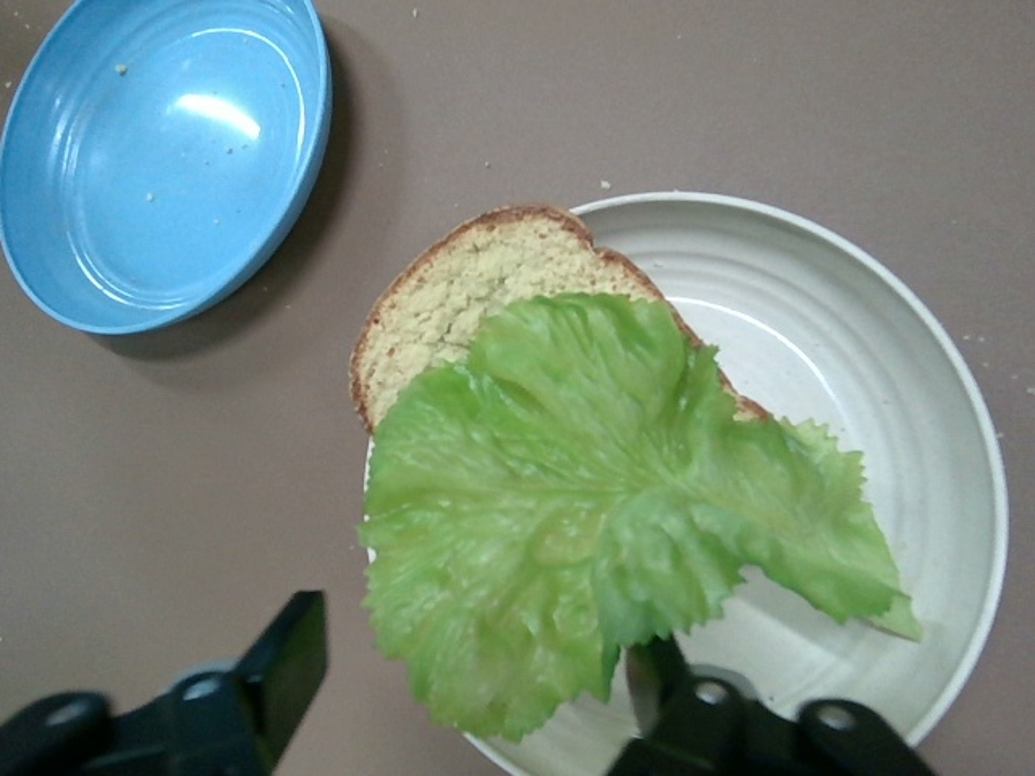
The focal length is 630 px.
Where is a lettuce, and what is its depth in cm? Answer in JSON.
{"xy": [573, 497], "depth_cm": 12.9}
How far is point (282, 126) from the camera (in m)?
0.302
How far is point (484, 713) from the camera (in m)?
0.117
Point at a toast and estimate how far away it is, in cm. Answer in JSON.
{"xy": [519, 251], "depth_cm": 21.0}
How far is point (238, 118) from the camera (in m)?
0.312
